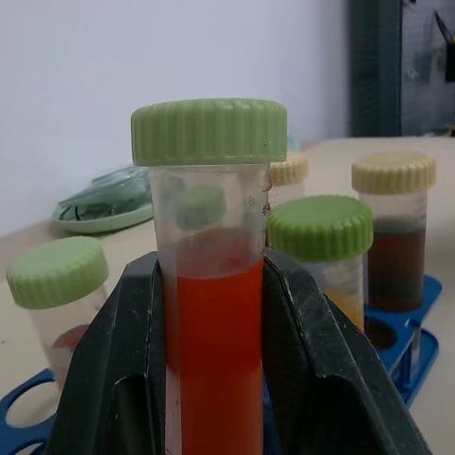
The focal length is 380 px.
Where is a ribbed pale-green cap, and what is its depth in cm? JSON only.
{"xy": [227, 130], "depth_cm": 6.7}
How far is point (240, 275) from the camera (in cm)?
7.8
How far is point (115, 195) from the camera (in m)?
0.539
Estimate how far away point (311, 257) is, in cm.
12.1
